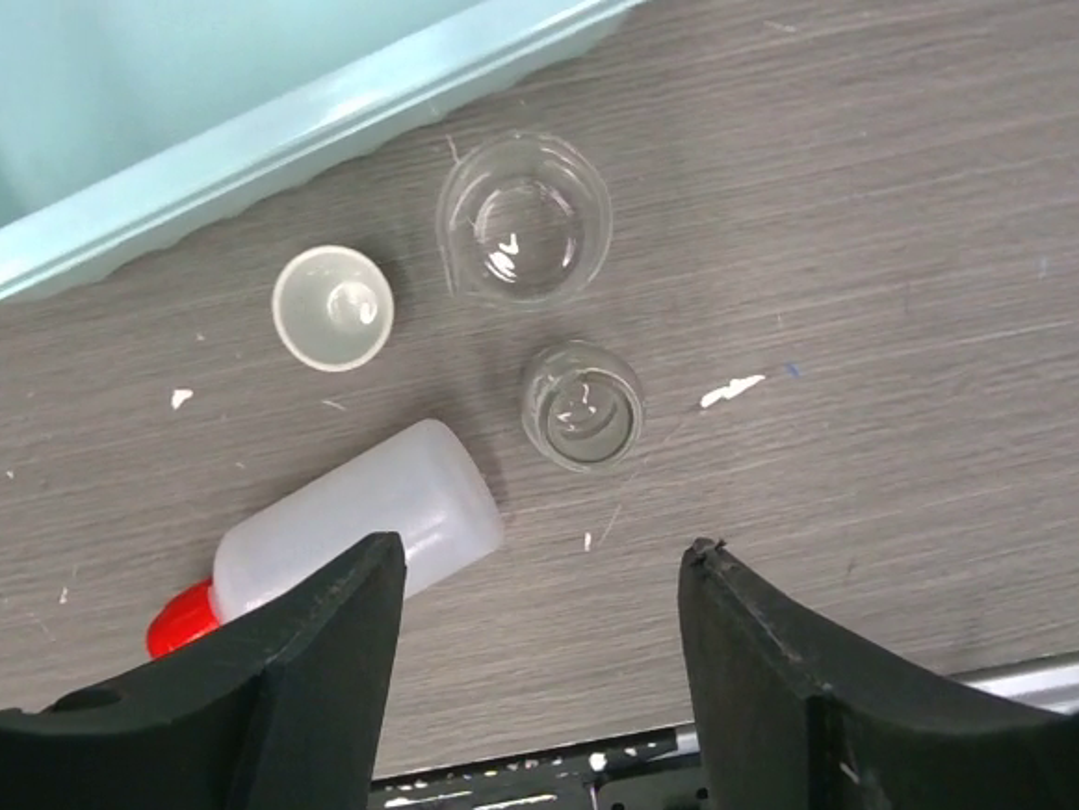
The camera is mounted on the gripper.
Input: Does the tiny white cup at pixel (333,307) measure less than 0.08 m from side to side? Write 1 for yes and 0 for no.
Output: 1
